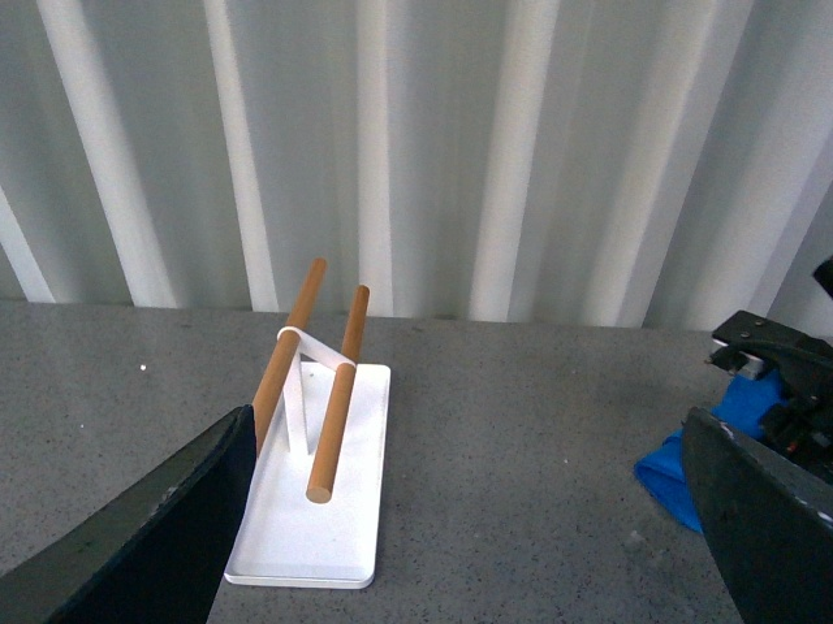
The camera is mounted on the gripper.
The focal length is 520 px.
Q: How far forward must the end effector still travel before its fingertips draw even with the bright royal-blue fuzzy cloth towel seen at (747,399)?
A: Around 19.8 cm forward.
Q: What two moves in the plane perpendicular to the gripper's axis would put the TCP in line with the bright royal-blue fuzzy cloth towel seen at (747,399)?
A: Move 21.7 cm to the right and 15.2 cm down.
